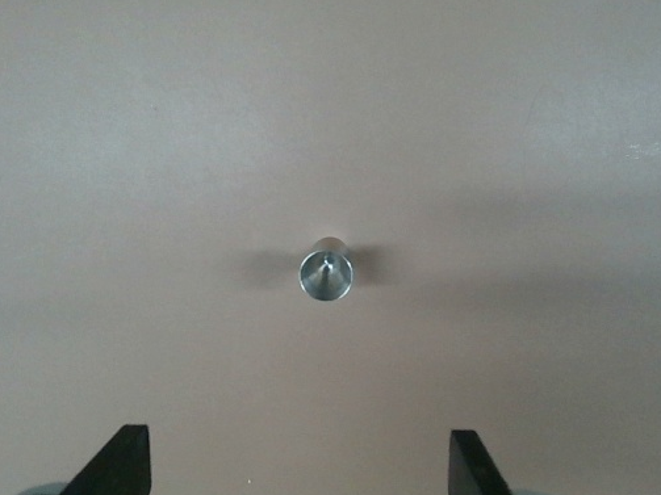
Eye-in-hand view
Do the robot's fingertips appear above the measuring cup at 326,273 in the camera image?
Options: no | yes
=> no
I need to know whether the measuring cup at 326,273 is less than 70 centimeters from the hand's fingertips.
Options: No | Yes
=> Yes
